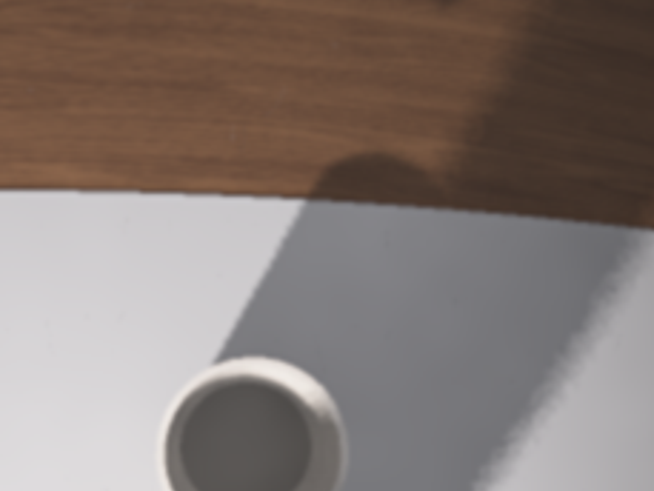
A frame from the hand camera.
Q: How much is the distance from the mug seen at [252, 455] to pixel [578, 458]?
A: Roughly 19.5 cm.
Q: Say the depth of pixel [578, 458].
A: I'd say 37.9 cm.
Q: Has the mug seen at [252, 455] got more than 20 cm of space between it and the camera? Write 1 for yes and 0 for no.
A: 1
